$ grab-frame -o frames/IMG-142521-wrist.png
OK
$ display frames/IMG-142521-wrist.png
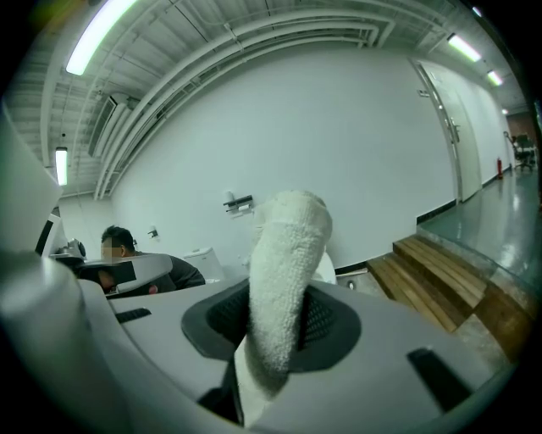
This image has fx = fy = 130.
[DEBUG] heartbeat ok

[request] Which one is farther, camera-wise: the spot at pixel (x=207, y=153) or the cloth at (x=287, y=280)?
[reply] spot at pixel (x=207, y=153)
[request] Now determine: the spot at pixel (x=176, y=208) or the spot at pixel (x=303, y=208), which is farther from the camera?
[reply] spot at pixel (x=176, y=208)
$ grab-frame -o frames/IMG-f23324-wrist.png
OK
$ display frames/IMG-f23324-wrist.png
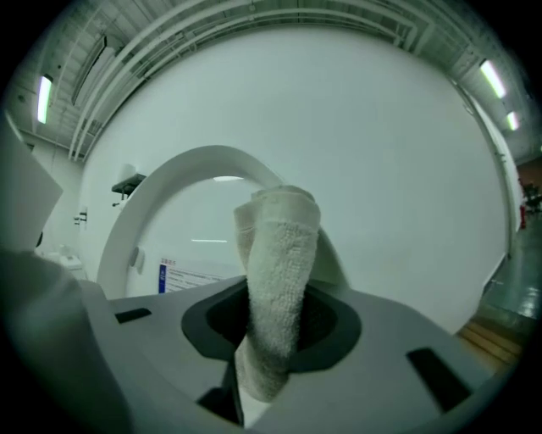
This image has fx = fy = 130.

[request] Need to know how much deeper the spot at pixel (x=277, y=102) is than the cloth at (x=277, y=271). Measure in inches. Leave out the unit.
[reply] 10.5
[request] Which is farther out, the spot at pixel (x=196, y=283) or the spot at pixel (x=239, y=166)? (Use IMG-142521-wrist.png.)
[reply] spot at pixel (x=239, y=166)
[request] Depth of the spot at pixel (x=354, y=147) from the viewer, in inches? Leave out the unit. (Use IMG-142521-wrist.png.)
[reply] 37.8
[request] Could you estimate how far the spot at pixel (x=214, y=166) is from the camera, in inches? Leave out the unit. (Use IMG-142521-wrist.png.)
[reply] 49.8
